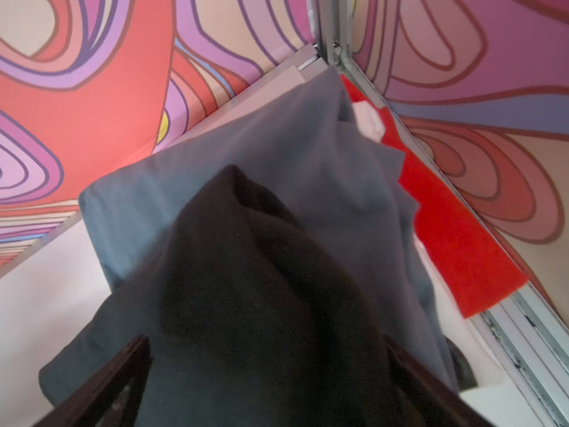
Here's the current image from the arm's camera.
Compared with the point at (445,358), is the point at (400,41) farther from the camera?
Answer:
yep
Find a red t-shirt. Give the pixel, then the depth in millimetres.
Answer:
(453,228), 186 millimeters
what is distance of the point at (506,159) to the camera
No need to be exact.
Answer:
about 197 millimeters
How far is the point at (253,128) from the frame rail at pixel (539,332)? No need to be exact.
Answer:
about 304 millimeters
